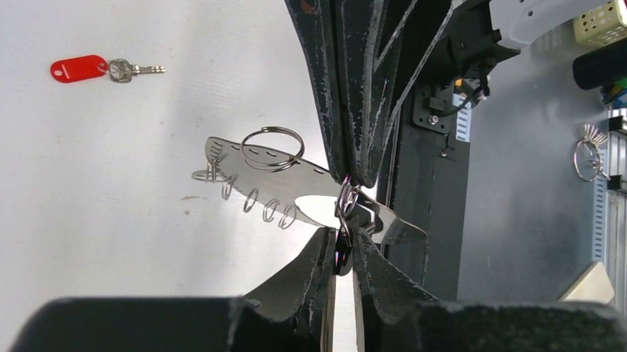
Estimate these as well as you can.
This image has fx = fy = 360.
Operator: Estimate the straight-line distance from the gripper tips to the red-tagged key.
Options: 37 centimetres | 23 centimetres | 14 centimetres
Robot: 37 centimetres
